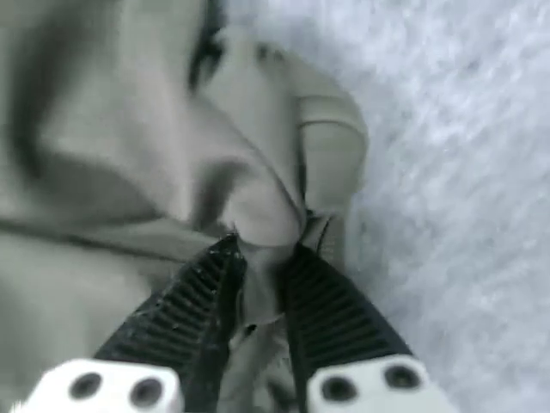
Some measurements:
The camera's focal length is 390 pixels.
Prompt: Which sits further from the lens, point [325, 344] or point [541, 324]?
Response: point [541, 324]

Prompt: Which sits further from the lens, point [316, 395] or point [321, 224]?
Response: point [321, 224]

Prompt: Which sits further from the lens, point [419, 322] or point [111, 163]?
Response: point [419, 322]

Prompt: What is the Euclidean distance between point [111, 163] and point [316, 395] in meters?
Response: 0.089 m

